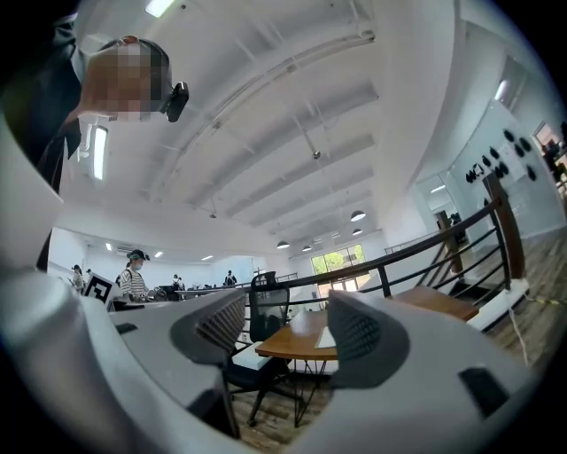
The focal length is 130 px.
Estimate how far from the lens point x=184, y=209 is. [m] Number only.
3.82
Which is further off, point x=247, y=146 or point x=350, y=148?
point x=350, y=148
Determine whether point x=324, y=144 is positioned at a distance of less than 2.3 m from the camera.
No
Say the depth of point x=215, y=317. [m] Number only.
0.07
